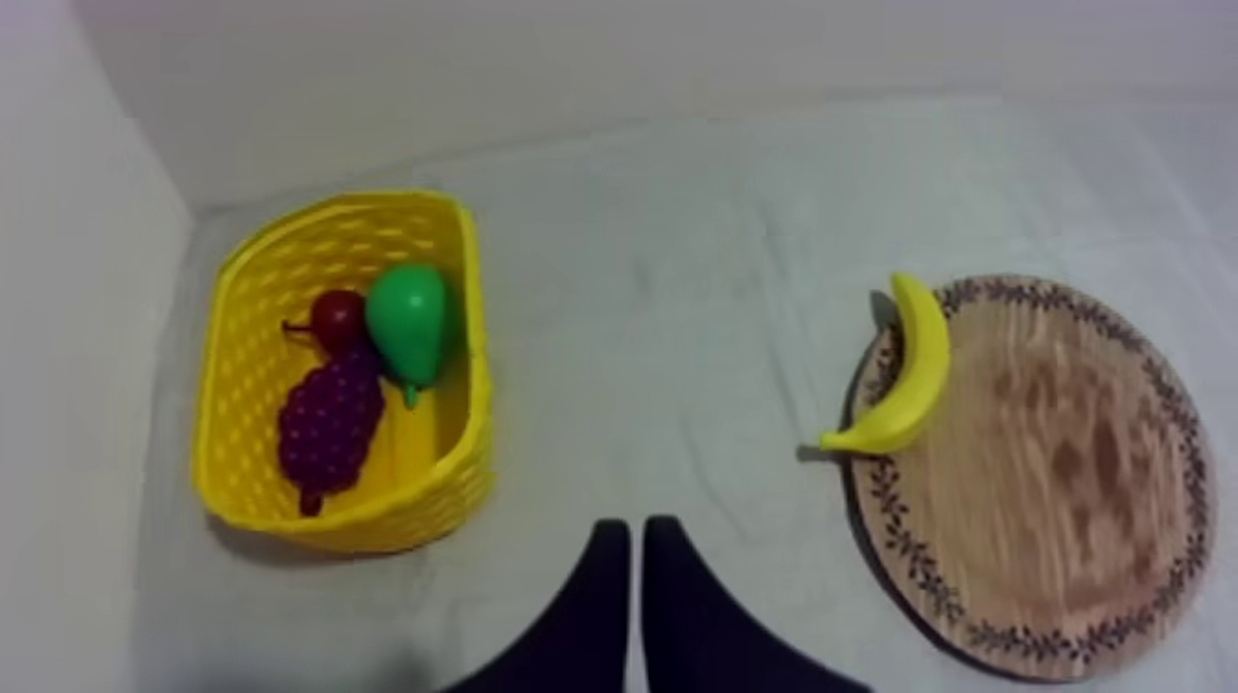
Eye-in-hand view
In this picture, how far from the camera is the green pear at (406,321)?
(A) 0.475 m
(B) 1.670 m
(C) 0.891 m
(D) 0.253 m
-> A
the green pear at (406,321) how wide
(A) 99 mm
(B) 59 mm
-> B
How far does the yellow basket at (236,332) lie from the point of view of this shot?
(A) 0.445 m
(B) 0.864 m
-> A
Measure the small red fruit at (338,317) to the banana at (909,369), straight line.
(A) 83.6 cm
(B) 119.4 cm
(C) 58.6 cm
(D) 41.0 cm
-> D
